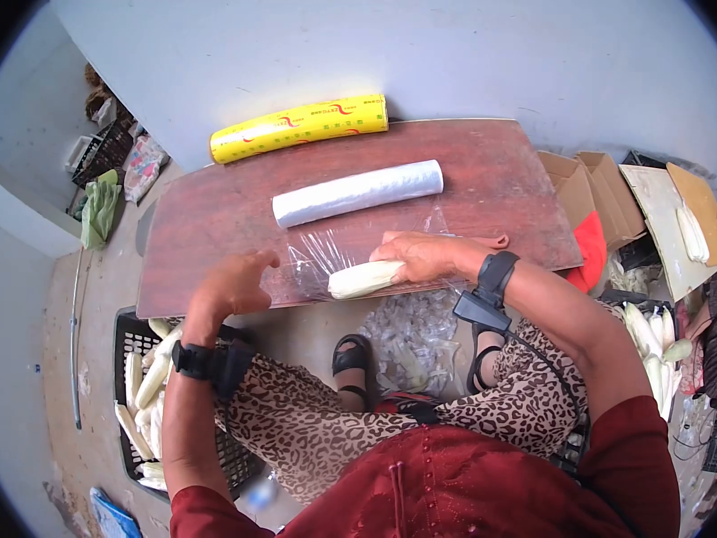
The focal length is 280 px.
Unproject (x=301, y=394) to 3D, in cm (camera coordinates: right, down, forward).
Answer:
(-8.8, 19.3, 38.8)

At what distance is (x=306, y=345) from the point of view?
2.377ft

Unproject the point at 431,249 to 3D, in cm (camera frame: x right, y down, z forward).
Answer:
(8.9, -2.4, 32.9)

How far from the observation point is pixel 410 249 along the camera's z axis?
1.149 ft

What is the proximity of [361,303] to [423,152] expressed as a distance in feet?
1.386

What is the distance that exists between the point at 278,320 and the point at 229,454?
15.73 inches

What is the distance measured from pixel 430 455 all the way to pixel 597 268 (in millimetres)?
523

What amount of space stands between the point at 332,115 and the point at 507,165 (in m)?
0.383

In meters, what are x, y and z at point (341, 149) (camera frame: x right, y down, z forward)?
(-0.038, -0.260, 0.562)

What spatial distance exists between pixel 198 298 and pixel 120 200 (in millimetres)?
1430

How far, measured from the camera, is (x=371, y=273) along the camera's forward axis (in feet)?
1.347

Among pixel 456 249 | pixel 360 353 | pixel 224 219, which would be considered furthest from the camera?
pixel 360 353

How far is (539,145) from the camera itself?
0.626 m

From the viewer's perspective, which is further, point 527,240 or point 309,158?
point 309,158

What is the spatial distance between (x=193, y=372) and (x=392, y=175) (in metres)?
0.404

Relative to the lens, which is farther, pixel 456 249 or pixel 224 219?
pixel 224 219

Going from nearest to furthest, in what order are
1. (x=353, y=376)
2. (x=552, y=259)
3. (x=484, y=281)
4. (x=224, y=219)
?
(x=484, y=281) → (x=552, y=259) → (x=224, y=219) → (x=353, y=376)

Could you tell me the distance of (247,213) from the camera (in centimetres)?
54.2

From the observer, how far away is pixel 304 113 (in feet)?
1.644

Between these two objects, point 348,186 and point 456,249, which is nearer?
point 456,249

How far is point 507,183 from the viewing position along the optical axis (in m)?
0.480

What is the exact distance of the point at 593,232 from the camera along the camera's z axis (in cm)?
44.3

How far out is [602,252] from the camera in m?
0.425
